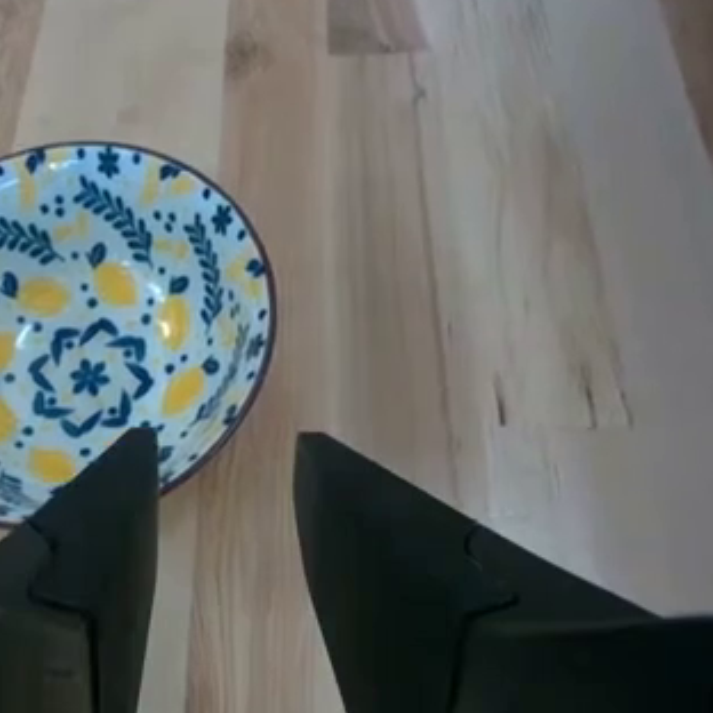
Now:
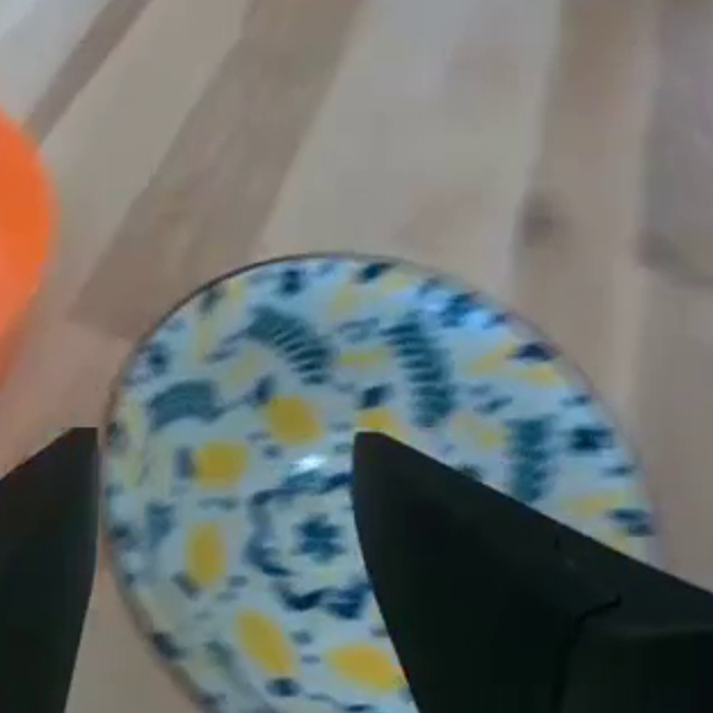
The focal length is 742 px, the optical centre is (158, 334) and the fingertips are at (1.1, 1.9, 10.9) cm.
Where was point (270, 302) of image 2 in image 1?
out of view
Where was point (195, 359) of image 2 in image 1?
out of view
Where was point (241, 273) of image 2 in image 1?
out of view
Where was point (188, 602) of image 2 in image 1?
out of view
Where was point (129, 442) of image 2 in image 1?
out of view
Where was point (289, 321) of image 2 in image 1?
out of view
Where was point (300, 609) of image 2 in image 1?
[82, 433]
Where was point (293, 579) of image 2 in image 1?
[72, 414]
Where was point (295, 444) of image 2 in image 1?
[54, 314]
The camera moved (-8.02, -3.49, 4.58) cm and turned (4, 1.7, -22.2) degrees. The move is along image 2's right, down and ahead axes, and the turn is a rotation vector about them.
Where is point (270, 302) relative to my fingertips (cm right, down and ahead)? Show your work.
In image 1: out of view, so can't triangulate
Estimated depth ≈ 19.2 cm
Right of the camera = (x − centre x) × depth / focal length = (270 − 158) × 19.2 / 742 = 2.9 cm
Down from the camera = (y − centre y) × depth / focal length = (302 − 334) × 19.2 / 742 = -0.8 cm
Offset = (right, down, depth) − fingertips = (2.9, -0.8, 19.2) − (1.1, 1.9, 10.9) = (1.8, -2.7, 8.3) cm
Would closing now pinch that exact spot? no
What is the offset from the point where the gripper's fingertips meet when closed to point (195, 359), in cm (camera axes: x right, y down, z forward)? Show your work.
In image 1: out of view, so can't triangulate
Estimated depth ≈ 18.6 cm
Right of the camera = (x − centre x) × depth / focal length = (195 − 158) × 18.6 / 742 = 0.9 cm
Down from the camera = (y − centre y) × depth / focal length = (359 − 334) × 18.6 / 742 = 0.6 cm
Offset = (right, down, depth) − fingertips = (0.9, 0.6, 18.6) − (1.1, 1.9, 10.9) = (-0.2, -1.3, 7.7) cm
Would closing now pinch that exact spot? no
